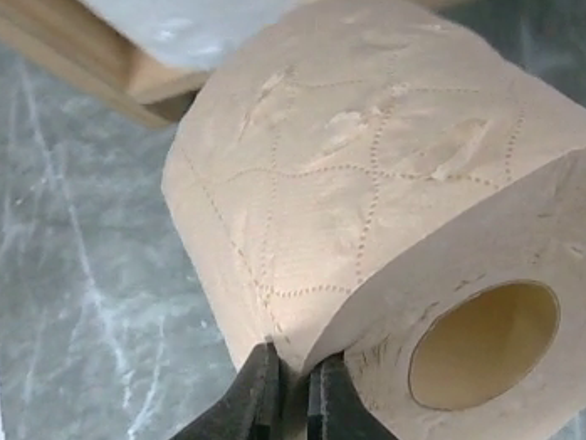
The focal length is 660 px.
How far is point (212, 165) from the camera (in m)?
0.16
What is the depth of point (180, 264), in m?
0.37
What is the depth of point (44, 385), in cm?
39.1
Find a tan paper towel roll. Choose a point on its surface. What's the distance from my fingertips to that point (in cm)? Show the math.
Where the fingertips would meet: pixel (316, 362), depth ≈ 14.9 cm
Tan paper towel roll: pixel (390, 199), depth ≈ 13.1 cm
Ahead = object depth - fingertip depth = 13.1 - 14.9 = -1.8 cm
Right of the fingertips ≈ 1.5 cm
Down from the fingertips ≈ -3.4 cm
Distance = √(ahead² + right² + down²) = √((-1.8)² + 1.5² + (-3.4)²) = 4.1 cm
